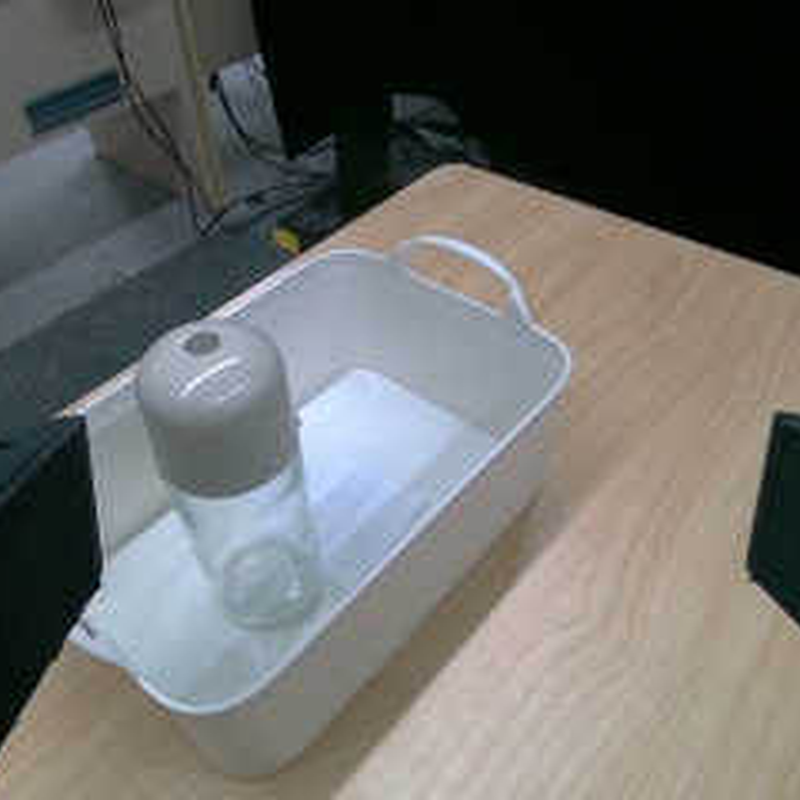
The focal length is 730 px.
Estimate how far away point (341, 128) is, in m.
1.54
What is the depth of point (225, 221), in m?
1.82
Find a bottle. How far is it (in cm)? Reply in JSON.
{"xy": [211, 381], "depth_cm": 26.7}
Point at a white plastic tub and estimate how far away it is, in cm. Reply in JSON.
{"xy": [428, 375], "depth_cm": 46.0}
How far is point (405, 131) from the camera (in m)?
1.91
